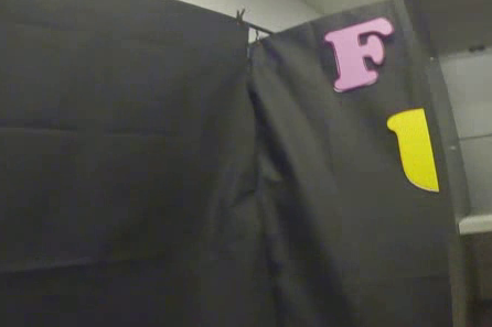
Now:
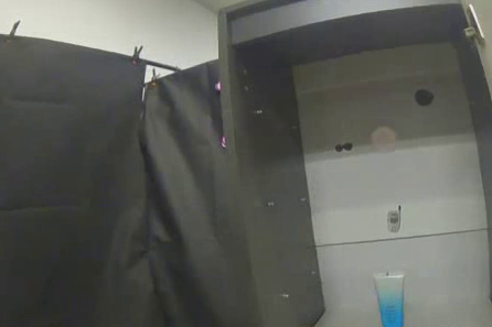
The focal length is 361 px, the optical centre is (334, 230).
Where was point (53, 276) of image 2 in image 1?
[151, 203]
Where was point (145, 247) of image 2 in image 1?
[253, 186]
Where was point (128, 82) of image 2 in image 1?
[233, 39]
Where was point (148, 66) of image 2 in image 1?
[251, 28]
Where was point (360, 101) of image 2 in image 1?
[483, 13]
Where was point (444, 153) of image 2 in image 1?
out of view
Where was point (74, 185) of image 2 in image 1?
[181, 119]
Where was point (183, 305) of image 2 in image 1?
[294, 246]
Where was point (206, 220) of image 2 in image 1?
[322, 157]
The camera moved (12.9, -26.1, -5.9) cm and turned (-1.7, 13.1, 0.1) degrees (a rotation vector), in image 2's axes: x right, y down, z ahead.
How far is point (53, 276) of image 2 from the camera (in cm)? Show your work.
In image 1: (151, 203)
Lens distortion: too large to triangulate
Depth by eye ≈ 80.2 cm
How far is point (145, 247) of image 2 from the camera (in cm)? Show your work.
In image 1: (253, 186)
Lens distortion: too large to triangulate
Depth by eye ≈ 110.5 cm
